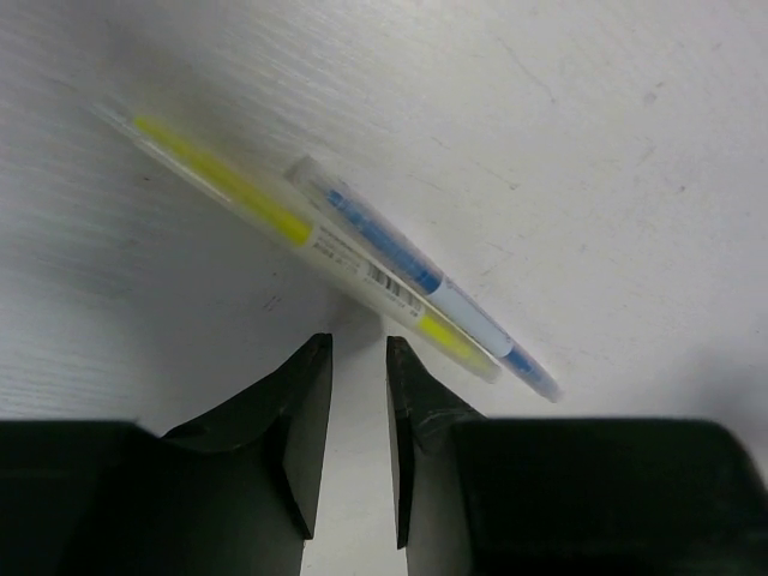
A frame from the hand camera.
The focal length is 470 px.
How long is a straight line from the fingertips to the yellow highlighter at <324, 246> (cm)? Just the number.
3.6
Give me the range from the camera to the blue pen at <331, 197>. Use cm. Just the number.
12.2
By how much, and which way, is the blue pen at <331, 197> off to the side of the gripper (cm)? Just the number. Count left as positive.
0.6
